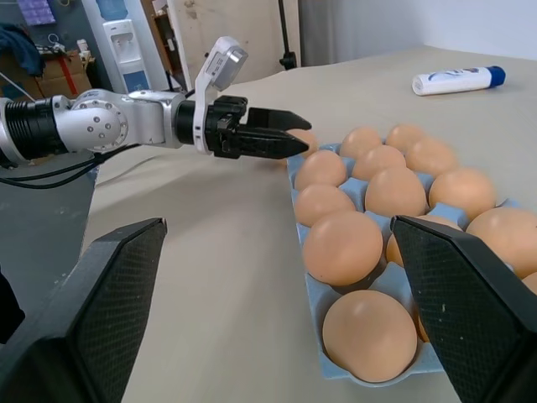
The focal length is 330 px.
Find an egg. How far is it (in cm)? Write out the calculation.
Pixel: (370, 336)
Opposite edges: (348, 369), (393, 299)
Apparent span = √((393 - 348)² + (369 - 299)²) = 83 px
Physical span ≈ 3.8 cm
Distance from the camera = focal length × physical span / apparent span = 330 × 3.8 / 83 = 15.1 cm
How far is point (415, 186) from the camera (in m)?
0.231
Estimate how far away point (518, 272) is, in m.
0.177
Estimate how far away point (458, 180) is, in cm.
23.0
